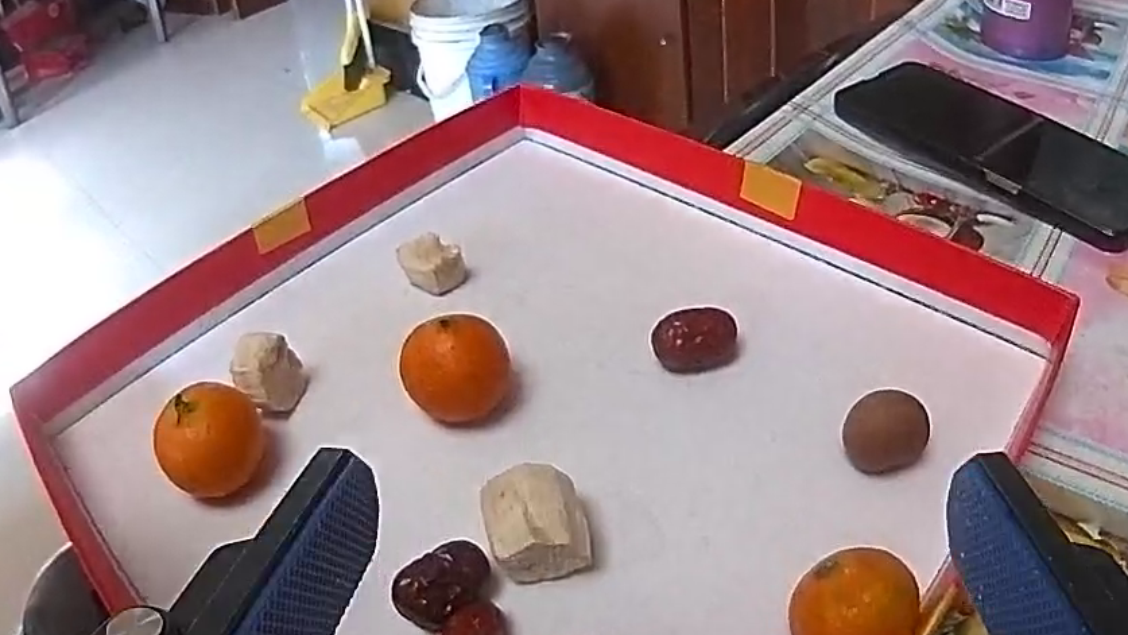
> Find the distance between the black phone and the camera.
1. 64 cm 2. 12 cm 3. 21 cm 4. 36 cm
4
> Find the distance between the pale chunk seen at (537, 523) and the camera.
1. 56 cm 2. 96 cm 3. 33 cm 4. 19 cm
4
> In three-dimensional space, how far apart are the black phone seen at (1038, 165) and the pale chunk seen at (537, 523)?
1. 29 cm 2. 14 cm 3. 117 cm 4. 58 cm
1
